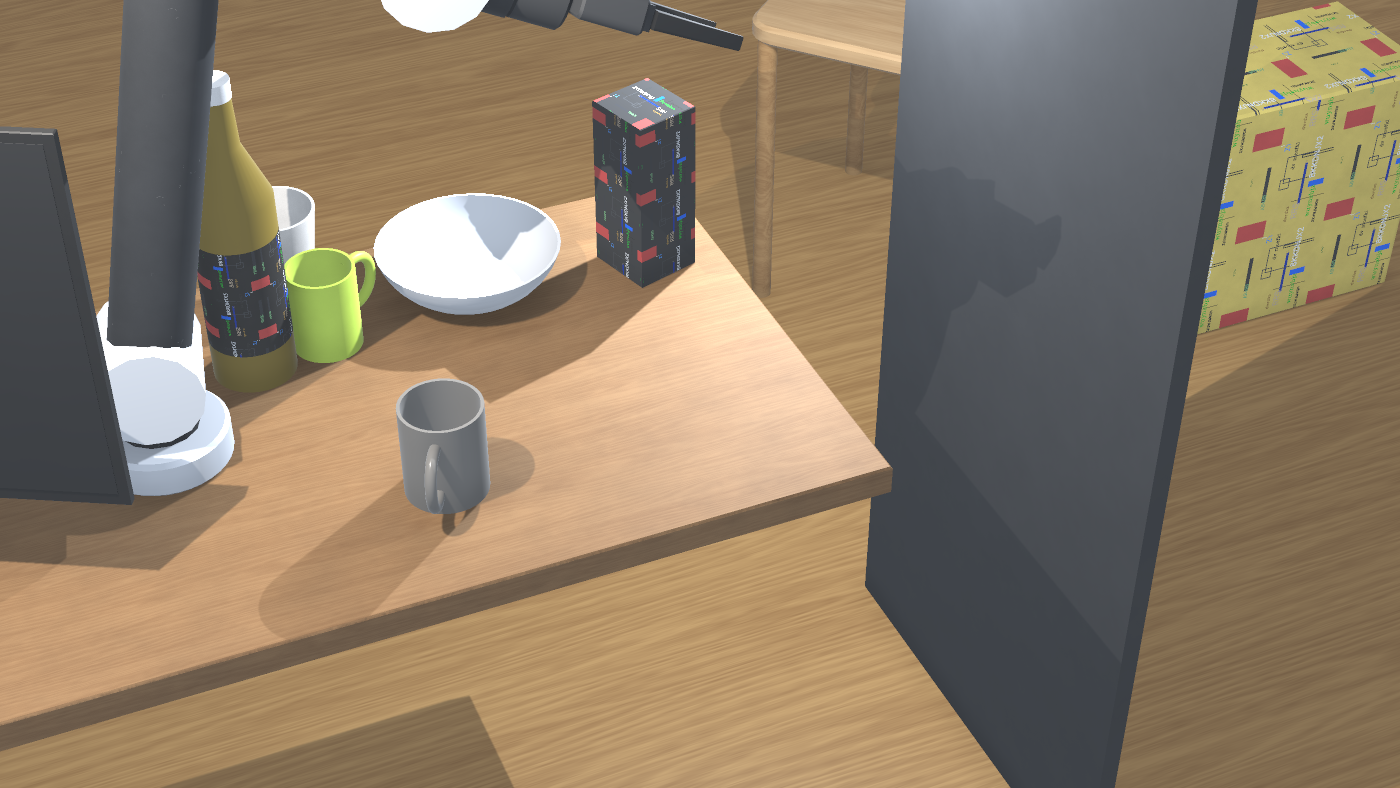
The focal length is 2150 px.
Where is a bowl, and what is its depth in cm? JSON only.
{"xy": [467, 252], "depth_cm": 210.5}
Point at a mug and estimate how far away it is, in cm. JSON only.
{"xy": [327, 302], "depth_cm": 193.5}
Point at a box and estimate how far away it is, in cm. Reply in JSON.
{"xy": [644, 181], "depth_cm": 199.8}
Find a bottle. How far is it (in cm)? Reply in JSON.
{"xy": [242, 261], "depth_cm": 185.4}
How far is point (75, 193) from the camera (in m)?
3.462
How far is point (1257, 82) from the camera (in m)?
3.014
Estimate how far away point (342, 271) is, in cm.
198.1
